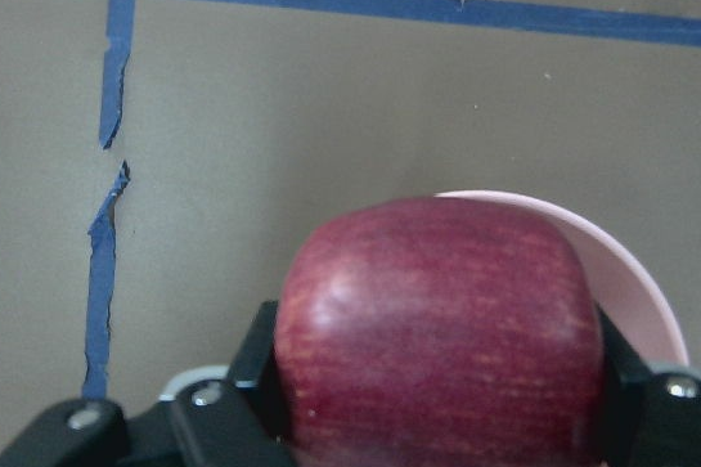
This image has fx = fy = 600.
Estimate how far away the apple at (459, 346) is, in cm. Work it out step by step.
True size ≈ 6.6 cm
Edges: (275, 346), (601, 346)
Size in the image = 601 - 275 = 326 px
Depth = focal length * true size / size in the image = 600 * 6.6 / 326 = 12.1 cm
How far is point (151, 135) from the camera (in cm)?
22.8
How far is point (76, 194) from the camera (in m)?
0.23
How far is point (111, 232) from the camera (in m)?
0.23
